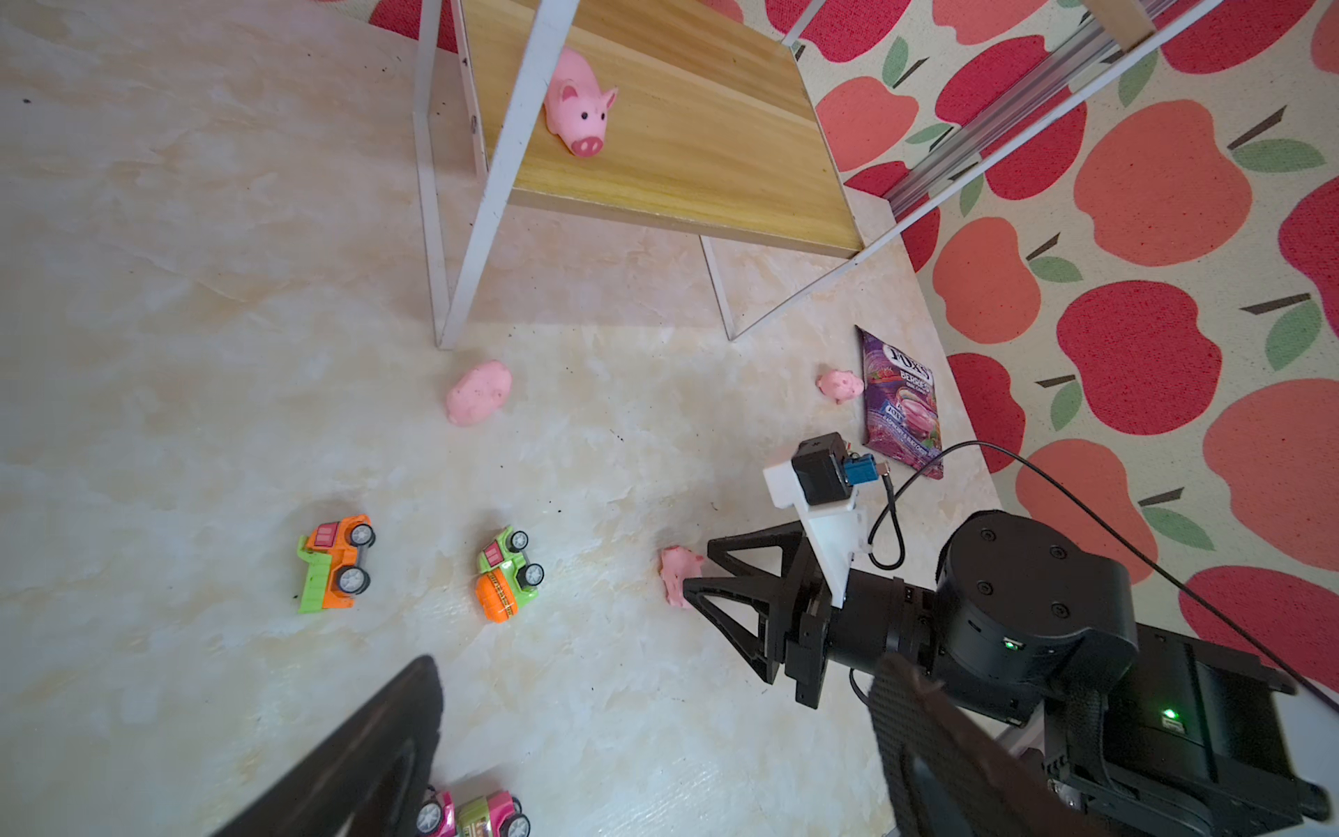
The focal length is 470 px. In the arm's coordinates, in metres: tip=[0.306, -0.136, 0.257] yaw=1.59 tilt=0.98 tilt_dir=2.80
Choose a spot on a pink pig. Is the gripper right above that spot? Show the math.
Pink pig: at (579, 106)
Where the gripper would land: (468, 651)
Error right in the picture ≈ -0.012 m (measured in the arm's xy plane; from this camera angle, the point appears right of the landing spot)
Error up in the picture ≈ 0.228 m
Picture right, in the arm's axes = (cos(yaw), sin(yaw)) = (cos(1.59), sin(1.59)) = (-0.019, 1.000)
Picture up, in the arm's axes = (-sin(yaw), cos(yaw)) = (-1.000, -0.019)
Move = error right × picture right + error up × picture up = -0.012 × (-0.019, 1.000) + 0.228 × (-1.000, -0.019) = (-0.228, -0.016) m
New position = tip + move = (0.306, -0.136) + (-0.228, -0.016) = (0.078, -0.152) m
Length of the move = √((-0.228)² + (-0.016)²) = 0.229 m
Lined up (within 0.02 m)? 0.229 ≥ 0.02, so no
